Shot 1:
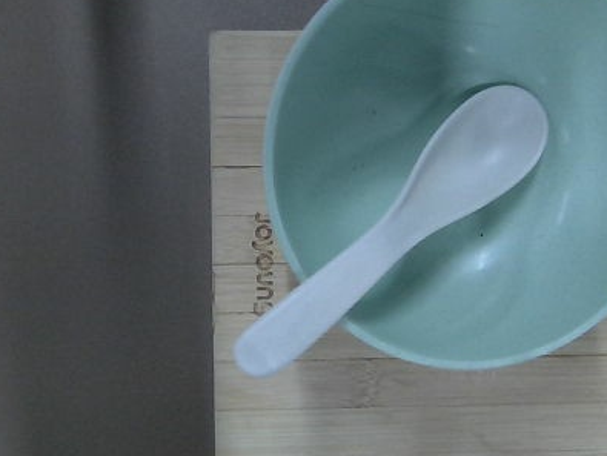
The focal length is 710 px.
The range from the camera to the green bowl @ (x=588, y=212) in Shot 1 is 0.258m.
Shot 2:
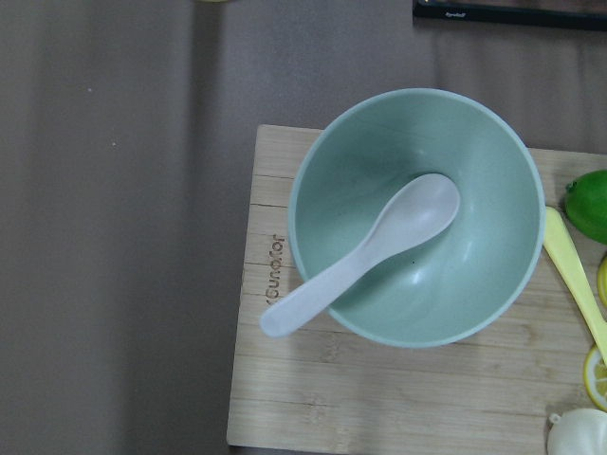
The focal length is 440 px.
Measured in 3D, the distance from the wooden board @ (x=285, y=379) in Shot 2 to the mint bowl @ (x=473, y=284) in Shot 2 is 0.150m.
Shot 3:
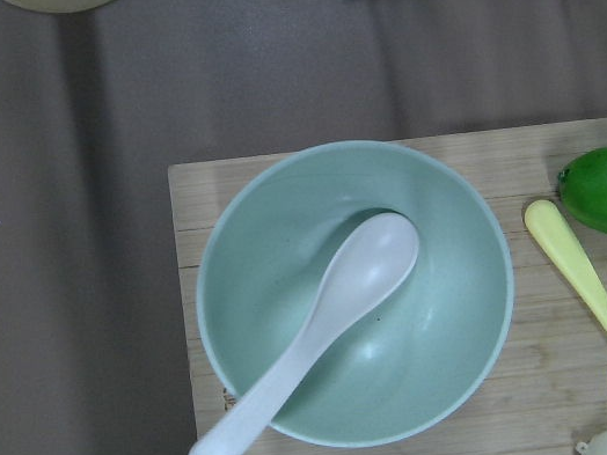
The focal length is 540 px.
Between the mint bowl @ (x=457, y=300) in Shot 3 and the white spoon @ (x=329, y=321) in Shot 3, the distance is 0.064m.
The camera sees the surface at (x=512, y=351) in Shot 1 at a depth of 0.231m.
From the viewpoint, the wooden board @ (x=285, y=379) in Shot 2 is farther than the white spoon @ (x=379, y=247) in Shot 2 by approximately 0.067m.
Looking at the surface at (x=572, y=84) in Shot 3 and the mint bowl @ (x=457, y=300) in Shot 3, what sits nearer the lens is the mint bowl @ (x=457, y=300) in Shot 3.
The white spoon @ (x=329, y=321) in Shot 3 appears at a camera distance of 0.254m.
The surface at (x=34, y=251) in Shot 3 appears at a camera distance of 0.347m.
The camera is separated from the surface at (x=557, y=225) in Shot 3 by 0.320m.
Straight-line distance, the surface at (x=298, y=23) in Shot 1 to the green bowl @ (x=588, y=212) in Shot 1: 0.170m.
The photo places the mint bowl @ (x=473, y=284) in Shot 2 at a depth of 0.258m.
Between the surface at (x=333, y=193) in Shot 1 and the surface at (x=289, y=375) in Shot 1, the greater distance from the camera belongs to the surface at (x=289, y=375) in Shot 1.
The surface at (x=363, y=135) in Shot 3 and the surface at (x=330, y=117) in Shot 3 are 0.024m apart.
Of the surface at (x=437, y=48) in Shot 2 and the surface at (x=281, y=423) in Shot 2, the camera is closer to the surface at (x=281, y=423) in Shot 2.
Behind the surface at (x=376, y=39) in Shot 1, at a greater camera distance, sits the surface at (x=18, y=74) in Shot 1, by 0.106m.
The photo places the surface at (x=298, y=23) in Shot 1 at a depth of 0.350m.
